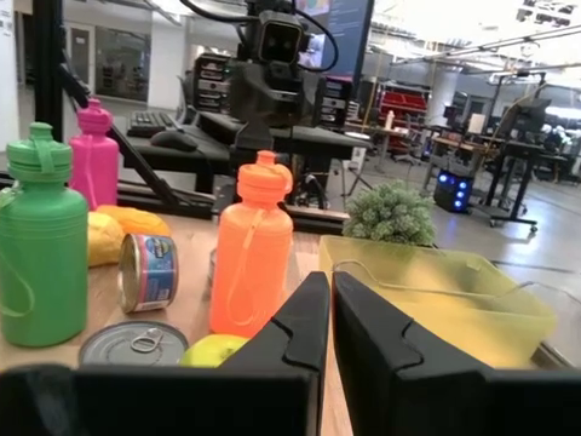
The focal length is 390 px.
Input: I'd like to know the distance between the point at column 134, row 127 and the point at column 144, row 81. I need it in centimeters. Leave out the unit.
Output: 429.3
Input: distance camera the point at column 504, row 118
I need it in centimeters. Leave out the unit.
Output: 445.7
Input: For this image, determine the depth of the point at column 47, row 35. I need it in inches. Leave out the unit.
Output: 25.4
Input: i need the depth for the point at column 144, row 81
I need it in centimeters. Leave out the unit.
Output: 489.7
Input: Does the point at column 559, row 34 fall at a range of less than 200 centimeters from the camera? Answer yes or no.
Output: no
